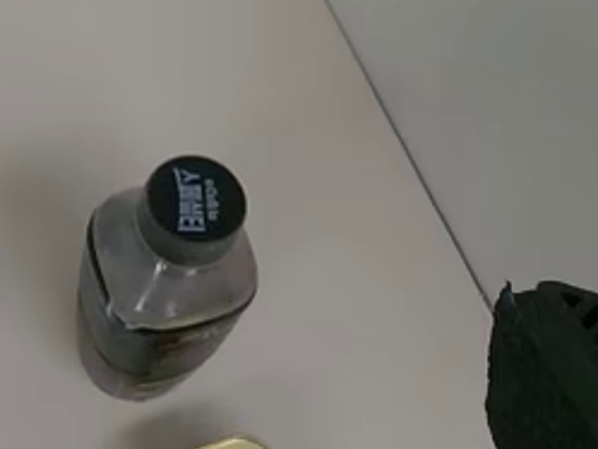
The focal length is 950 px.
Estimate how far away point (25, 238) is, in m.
0.51
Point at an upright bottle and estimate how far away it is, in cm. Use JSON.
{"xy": [162, 289], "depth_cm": 37.4}
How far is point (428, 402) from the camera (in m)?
0.53
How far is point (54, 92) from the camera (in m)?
0.56
